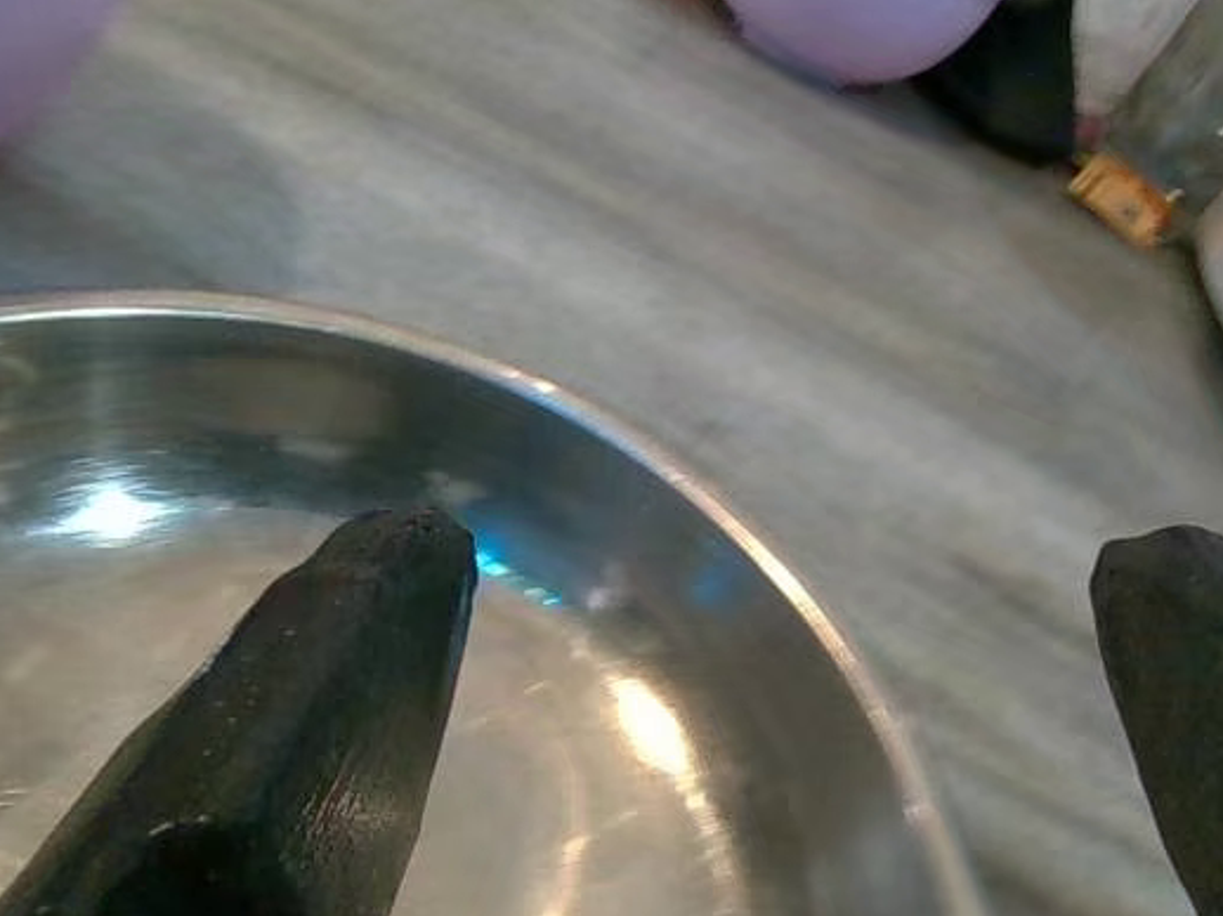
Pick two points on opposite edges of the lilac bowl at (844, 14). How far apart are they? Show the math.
Actual span ≈ 10.1 cm
Opposite edges: (737, 14), (988, 14)
Apparent span = 988 - 737 = 251 px
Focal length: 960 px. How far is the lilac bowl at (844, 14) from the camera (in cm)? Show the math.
Distance from the camera = focal length · actual span / apparent span = 960 · 10.1 / 251 = 38.6 cm
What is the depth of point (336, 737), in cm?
6.6
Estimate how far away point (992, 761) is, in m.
0.173
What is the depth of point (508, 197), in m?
0.242
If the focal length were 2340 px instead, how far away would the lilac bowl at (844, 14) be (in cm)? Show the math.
Distance from the camera = focal length · actual span / apparent span = 2340 · 10.1 / 251 = 94.2 cm
